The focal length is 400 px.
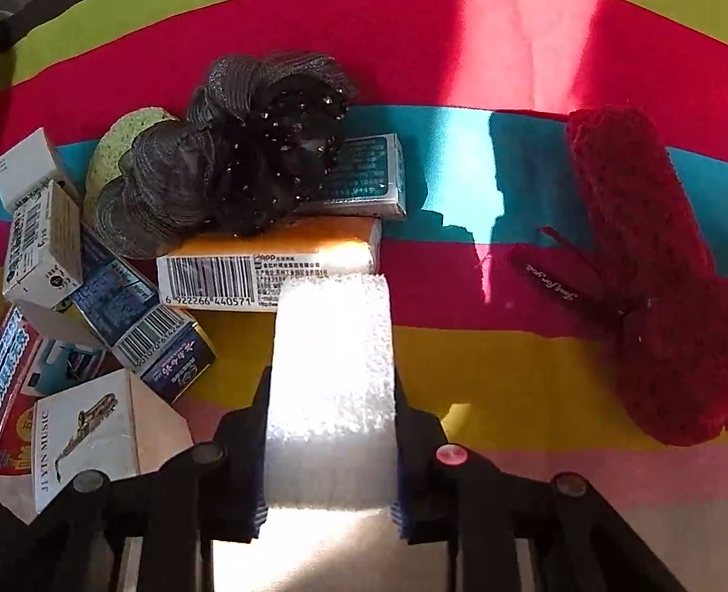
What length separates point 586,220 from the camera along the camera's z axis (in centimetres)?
15.7

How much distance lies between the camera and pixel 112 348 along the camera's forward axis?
0.126 metres

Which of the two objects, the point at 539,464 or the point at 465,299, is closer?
the point at 539,464

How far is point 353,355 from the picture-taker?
0.101 metres

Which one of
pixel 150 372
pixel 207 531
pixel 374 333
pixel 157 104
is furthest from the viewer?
pixel 157 104

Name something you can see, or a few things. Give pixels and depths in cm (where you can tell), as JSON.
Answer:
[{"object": "orange barcode box", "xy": [260, 264], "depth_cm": 12.2}, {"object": "red plush hair clip", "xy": [662, 290], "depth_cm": 9.6}, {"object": "white foam block", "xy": [331, 381], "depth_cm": 9.6}, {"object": "dark mesh hair accessory", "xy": [247, 160]}]

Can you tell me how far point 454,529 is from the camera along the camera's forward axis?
63 mm

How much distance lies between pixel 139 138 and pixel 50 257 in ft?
0.224

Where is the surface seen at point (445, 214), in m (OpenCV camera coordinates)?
(0.036, -0.035, 0.171)

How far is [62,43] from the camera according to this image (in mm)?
183

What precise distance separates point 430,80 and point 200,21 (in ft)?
0.405

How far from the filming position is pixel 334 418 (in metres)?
0.090

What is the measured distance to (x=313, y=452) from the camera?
8.5cm

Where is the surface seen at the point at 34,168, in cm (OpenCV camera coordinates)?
(-17.8, -6.8, 15.4)

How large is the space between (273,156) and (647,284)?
124 millimetres

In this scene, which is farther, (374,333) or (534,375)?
(534,375)

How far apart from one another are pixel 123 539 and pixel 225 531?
0.023 meters

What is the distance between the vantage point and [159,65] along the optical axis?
0.175 meters
